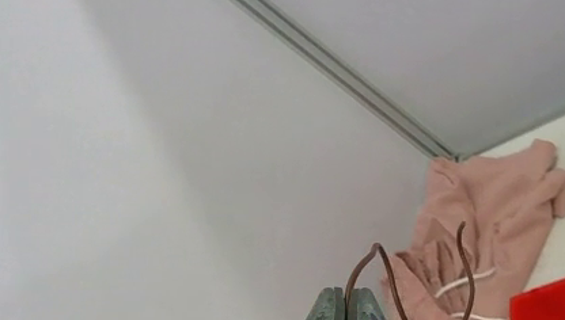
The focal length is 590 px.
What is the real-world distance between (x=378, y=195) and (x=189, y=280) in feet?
1.23

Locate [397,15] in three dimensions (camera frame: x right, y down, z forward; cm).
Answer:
(18.1, -22.3, 92.5)

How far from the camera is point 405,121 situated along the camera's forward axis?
1.07 m

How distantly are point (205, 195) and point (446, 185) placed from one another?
39.2cm

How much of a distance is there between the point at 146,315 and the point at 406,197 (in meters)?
0.51

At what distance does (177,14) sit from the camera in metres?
0.93

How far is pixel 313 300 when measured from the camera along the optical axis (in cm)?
84.9

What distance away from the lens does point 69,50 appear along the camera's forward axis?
2.702 ft

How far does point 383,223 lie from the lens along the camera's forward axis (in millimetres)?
980

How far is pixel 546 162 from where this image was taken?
0.79 m

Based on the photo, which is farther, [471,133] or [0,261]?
[471,133]

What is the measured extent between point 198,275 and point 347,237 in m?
0.26

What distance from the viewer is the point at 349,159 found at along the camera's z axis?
3.271 ft

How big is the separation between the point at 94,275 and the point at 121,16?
374 millimetres

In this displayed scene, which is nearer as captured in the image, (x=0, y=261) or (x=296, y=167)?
(x=0, y=261)

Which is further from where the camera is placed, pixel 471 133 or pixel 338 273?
pixel 471 133

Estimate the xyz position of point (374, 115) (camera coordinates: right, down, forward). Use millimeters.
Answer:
(168, -78, 1065)

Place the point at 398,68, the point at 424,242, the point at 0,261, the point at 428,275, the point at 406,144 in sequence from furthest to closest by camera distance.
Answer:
1. the point at 406,144
2. the point at 398,68
3. the point at 424,242
4. the point at 428,275
5. the point at 0,261

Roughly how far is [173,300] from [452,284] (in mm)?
367

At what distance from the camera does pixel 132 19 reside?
890mm

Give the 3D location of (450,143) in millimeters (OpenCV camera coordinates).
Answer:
(319, -32, 1091)

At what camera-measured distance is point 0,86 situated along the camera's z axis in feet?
2.49

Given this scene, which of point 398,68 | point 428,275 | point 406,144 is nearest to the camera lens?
point 428,275
